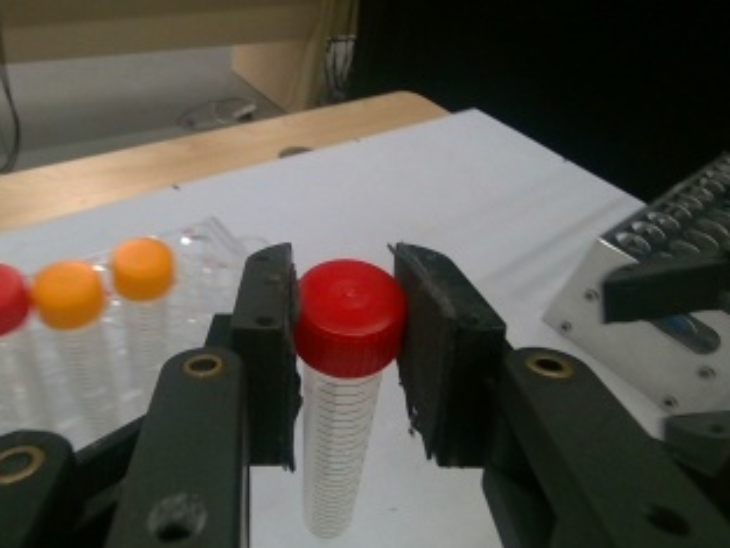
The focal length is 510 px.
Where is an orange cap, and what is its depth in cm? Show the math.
Pixel: (141, 264)
Edges: (113, 269), (173, 269)
Span in pixels = 173 - 113 = 60 px
True span: about 1.9 cm
Distance from the camera = focal length * true span / span in pixels = 510 * 1.9 / 60 = 16.1 cm
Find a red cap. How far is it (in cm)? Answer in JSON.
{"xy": [351, 318], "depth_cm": 9.6}
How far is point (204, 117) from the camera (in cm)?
194.4
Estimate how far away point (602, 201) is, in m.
0.486
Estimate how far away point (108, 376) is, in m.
0.187
